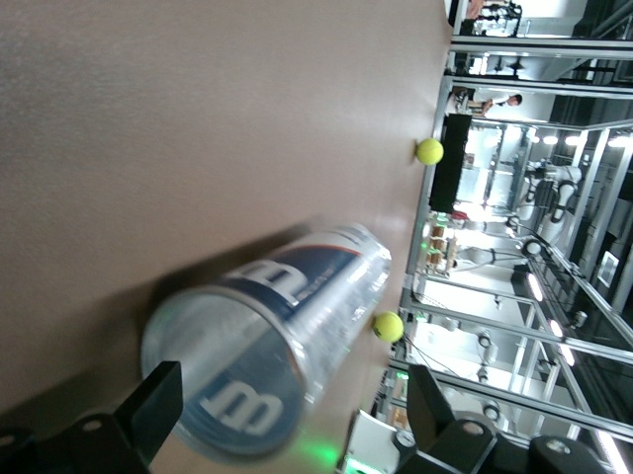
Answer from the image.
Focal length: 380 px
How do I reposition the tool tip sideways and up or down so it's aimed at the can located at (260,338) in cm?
left: 1.5 centimetres / up: 1.9 centimetres
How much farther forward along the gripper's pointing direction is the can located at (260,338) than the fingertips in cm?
about 0.5 centimetres
